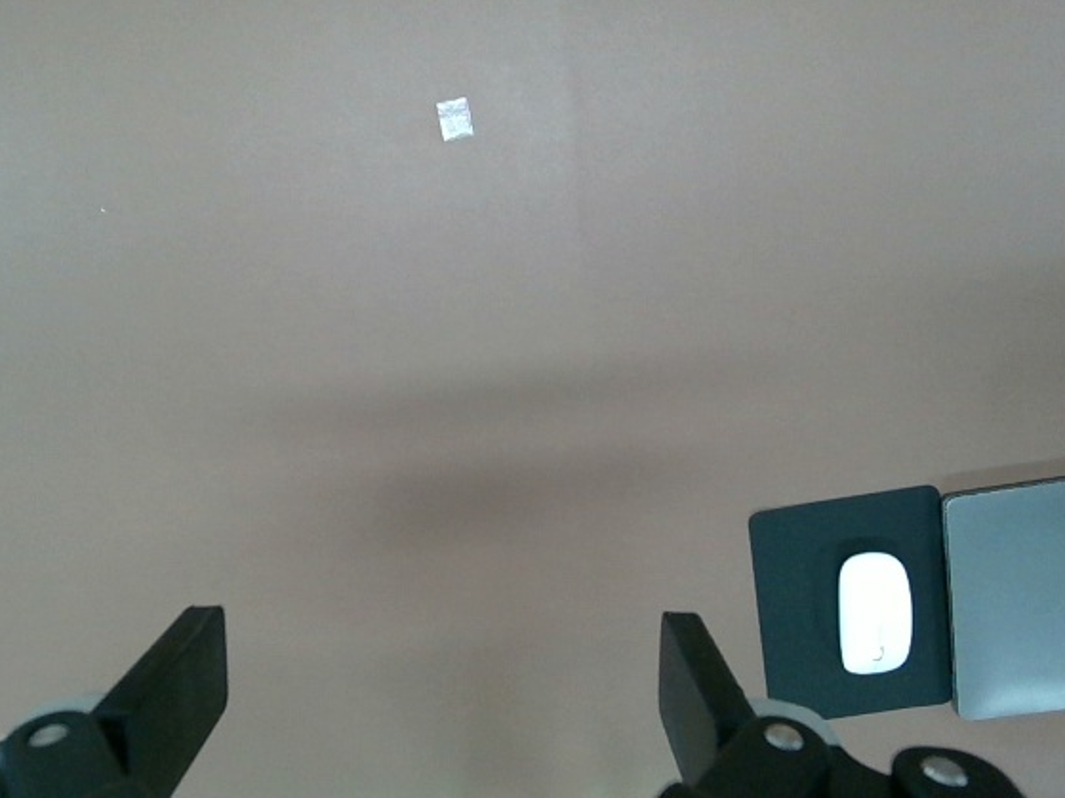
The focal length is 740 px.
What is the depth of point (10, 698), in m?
0.671
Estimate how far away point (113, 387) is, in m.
0.619
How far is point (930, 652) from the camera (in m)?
0.643
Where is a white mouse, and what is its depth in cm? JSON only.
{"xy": [873, 583], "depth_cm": 62.2}
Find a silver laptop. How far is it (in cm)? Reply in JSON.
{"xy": [1022, 541], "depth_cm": 62.2}
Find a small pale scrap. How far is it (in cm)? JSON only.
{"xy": [454, 111], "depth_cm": 57.7}
